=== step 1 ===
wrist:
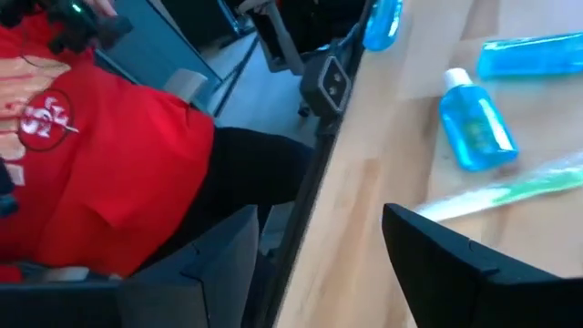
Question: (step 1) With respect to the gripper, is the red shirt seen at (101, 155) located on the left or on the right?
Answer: Left

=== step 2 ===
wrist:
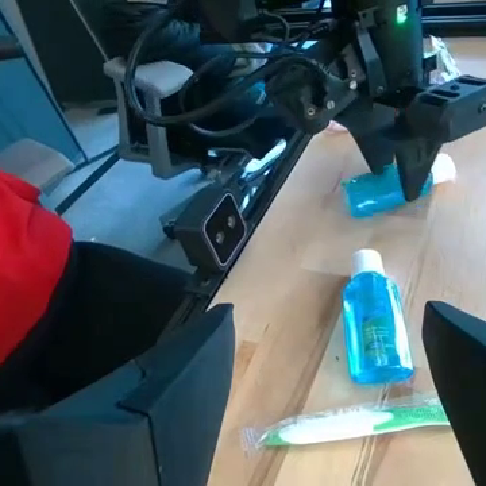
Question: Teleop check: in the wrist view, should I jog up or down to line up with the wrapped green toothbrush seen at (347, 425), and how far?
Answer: Down: 118mm

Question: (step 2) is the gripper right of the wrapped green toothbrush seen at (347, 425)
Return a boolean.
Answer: False

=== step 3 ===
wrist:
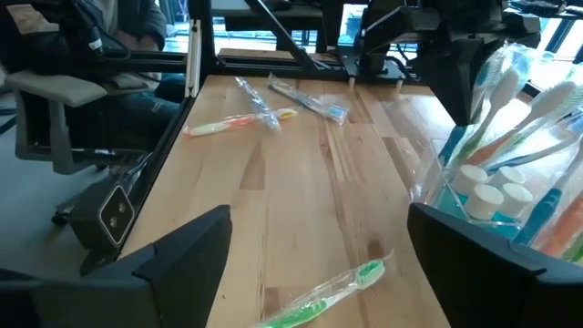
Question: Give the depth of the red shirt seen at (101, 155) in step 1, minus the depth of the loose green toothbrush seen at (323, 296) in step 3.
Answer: 148mm

